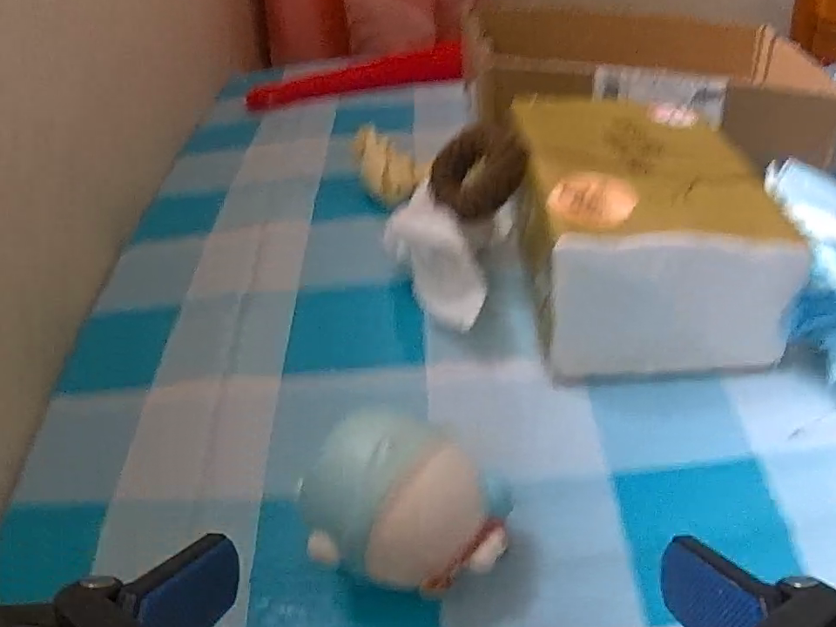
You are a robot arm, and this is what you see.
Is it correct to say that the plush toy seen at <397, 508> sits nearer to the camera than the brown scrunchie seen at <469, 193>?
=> Yes
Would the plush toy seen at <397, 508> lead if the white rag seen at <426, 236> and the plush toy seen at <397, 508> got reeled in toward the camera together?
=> Yes
